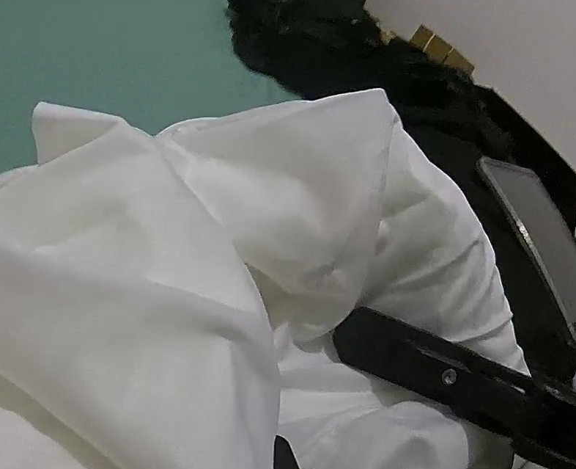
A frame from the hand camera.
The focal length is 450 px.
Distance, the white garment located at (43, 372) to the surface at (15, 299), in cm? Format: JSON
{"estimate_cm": 1.5}
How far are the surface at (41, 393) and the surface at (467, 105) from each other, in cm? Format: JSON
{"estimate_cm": 64.1}
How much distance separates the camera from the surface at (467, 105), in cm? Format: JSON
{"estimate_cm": 58.8}
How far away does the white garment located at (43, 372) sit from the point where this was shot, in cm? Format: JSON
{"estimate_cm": 6.3}
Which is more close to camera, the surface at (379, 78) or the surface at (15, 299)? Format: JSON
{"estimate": "surface at (15, 299)"}
